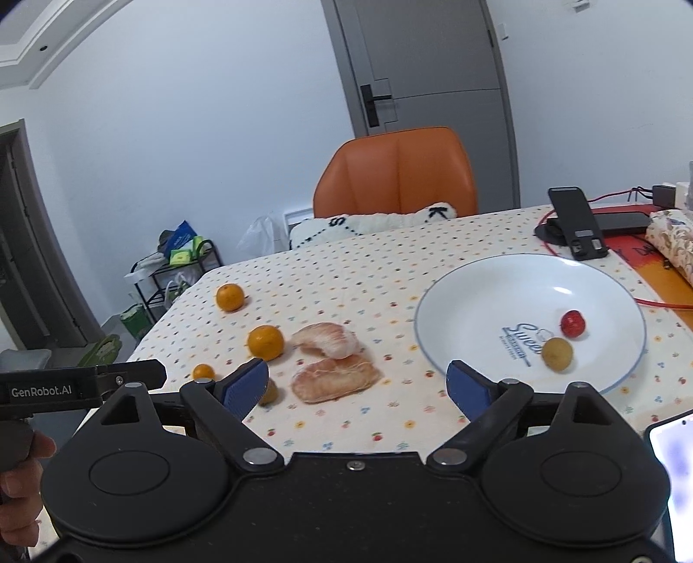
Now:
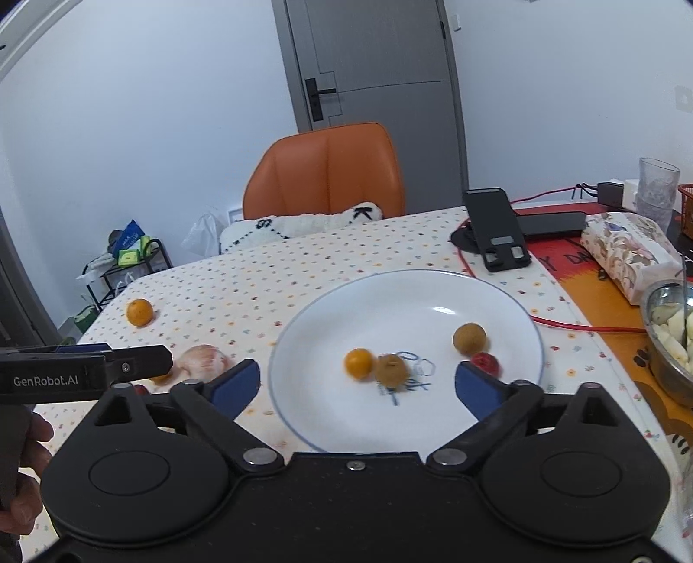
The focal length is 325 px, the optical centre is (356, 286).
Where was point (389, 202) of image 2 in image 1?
[464, 202]
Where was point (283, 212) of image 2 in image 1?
[355, 212]
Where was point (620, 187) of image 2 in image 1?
[673, 190]
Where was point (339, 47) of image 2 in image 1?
[392, 55]
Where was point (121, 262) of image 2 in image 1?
[173, 262]
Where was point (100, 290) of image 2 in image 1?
[148, 289]
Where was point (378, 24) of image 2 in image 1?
[429, 33]
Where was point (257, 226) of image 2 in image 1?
[330, 224]
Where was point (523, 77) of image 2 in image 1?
[573, 85]
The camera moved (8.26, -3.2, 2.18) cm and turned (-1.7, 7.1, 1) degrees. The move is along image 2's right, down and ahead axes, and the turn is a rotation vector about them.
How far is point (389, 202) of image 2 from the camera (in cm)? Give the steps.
Match in image 1: (464, 202)
Lens distortion: too large to triangulate
Estimated depth: about 71.0 cm
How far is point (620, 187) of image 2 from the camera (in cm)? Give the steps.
Match in image 1: (673, 190)
Lens distortion: too large to triangulate
Estimated depth: about 41.0 cm
